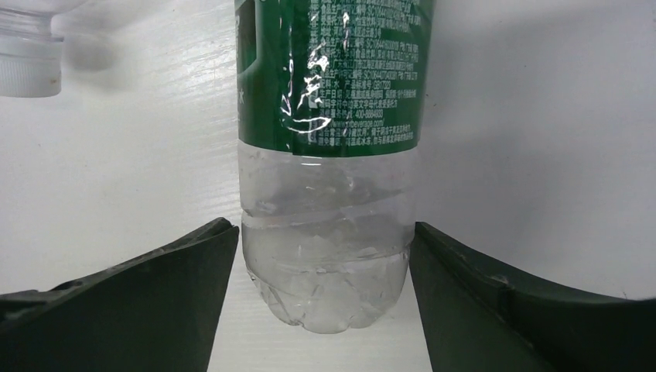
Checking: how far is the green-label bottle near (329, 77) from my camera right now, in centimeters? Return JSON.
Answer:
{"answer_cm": 8.3}
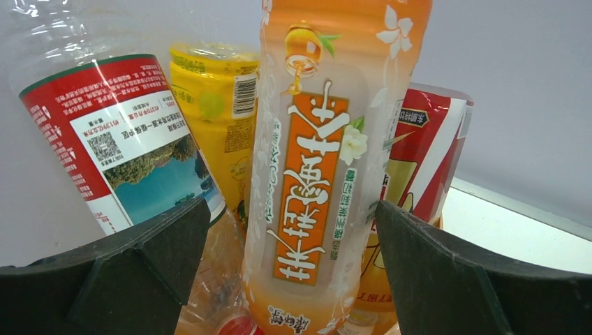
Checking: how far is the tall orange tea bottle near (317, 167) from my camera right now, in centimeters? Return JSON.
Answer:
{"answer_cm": 11.9}
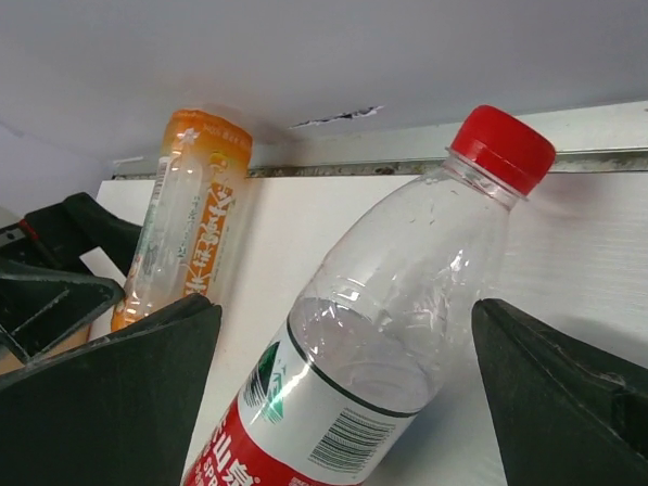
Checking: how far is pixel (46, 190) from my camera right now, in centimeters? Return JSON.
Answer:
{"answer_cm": 73.7}
